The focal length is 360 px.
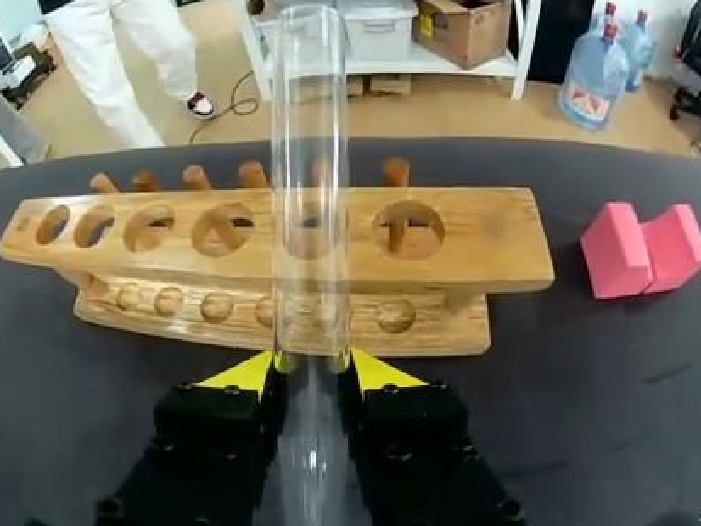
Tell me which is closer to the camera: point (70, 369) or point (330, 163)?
point (330, 163)

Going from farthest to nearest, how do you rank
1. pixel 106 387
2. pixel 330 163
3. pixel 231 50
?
pixel 231 50, pixel 106 387, pixel 330 163

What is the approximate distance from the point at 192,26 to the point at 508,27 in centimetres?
223.3

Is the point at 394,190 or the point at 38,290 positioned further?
the point at 38,290

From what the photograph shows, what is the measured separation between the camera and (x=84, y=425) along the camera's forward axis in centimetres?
15.4

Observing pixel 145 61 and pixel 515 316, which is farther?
pixel 145 61

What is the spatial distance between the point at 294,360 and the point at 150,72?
2.449 meters

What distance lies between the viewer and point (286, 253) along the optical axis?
94 mm

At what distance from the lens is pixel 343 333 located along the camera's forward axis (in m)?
0.099

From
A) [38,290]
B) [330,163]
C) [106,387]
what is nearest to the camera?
[330,163]

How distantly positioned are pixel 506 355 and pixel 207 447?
14.8 centimetres

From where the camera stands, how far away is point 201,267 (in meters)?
0.105

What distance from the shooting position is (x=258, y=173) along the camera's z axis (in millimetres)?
140

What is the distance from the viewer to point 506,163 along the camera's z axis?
22.6 centimetres

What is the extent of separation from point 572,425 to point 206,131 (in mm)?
1639

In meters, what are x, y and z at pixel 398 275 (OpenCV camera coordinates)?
(0.013, 0.004, 0.099)

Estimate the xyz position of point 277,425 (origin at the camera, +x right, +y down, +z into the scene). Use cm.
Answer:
(-2.0, 4.8, 9.5)

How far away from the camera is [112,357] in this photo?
17.5 centimetres

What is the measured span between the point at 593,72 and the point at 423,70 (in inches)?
28.95

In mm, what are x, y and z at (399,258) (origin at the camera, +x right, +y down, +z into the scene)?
(14, -1, 101)

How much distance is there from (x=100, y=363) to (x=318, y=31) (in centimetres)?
21.1

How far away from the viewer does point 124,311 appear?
17.4 cm

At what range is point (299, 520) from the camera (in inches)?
3.59
